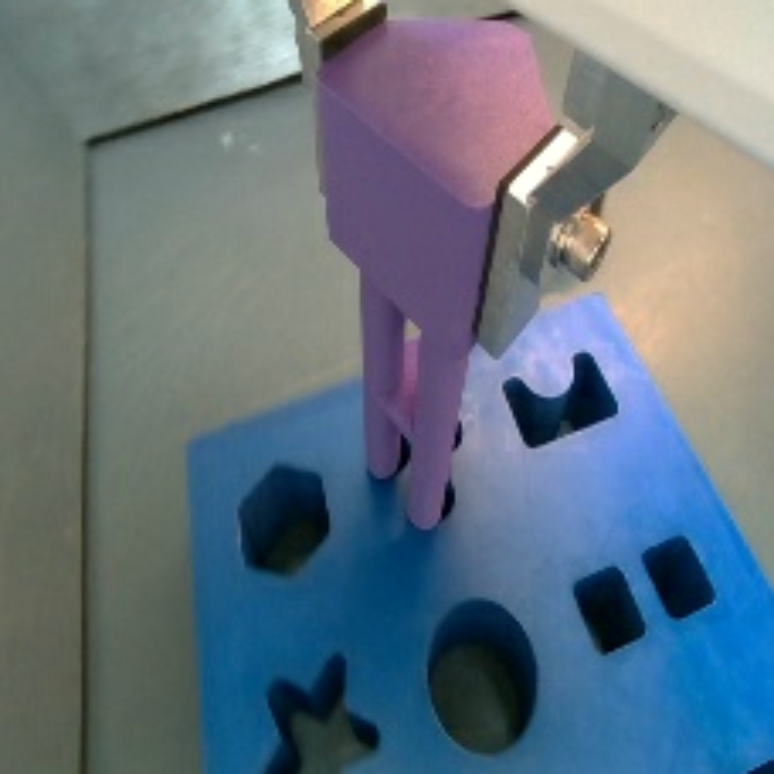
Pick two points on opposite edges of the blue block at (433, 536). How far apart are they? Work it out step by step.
Real size: about 23.8 cm
Opposite edges: (191, 536), (738, 536)
Size in the image = 738 - 191 = 547 px
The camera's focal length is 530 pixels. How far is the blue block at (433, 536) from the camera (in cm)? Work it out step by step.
Depth = focal length * real size / size in the image = 530 * 23.8 / 547 = 23.1 cm
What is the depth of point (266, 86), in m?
0.495
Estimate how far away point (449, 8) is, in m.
0.529
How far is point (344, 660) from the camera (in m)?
0.210
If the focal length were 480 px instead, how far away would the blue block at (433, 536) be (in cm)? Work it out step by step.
Depth = focal length * real size / size in the image = 480 * 23.8 / 547 = 20.9 cm
